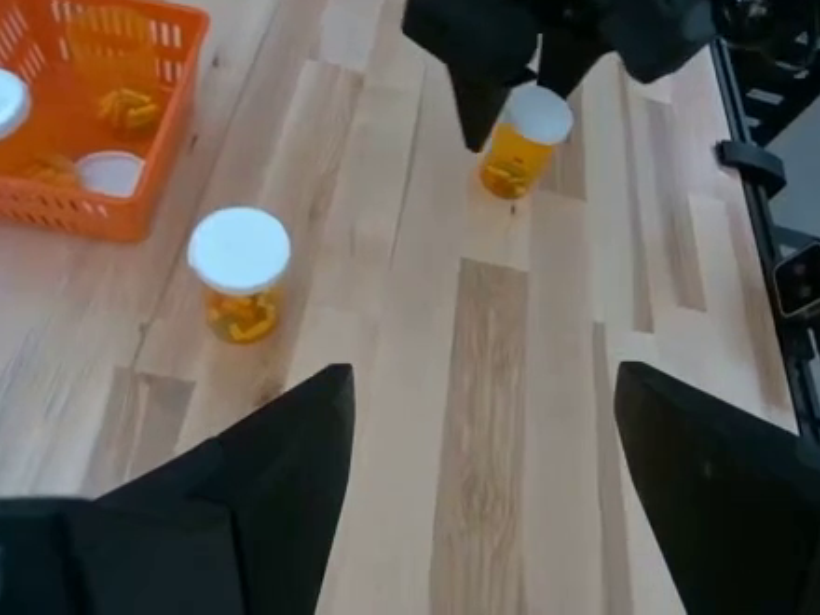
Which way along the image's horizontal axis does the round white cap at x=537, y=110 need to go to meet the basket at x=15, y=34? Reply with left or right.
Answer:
Left
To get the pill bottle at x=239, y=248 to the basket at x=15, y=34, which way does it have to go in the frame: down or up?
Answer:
Up
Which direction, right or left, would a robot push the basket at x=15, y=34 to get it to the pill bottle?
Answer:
Right
